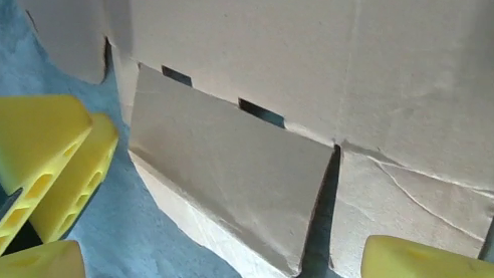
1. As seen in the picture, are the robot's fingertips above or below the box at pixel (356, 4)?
Below.
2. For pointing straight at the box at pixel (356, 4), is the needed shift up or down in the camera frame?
Up.
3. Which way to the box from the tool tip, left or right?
Right.
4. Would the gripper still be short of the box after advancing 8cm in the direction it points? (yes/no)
No.
